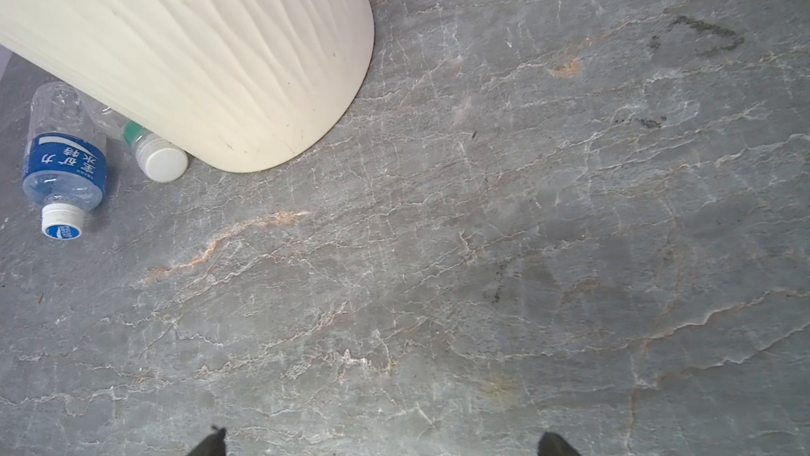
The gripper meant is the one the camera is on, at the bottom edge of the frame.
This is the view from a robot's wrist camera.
Operator: Please state the horizontal and vertical adjustment that aligns the gripper's axis with the blue label near (60, 152).
Robot: left 30.7cm; up 0.9cm
Operator: how much further forward from the gripper tips to the blue label near (60, 152)
Robot: 29.1cm
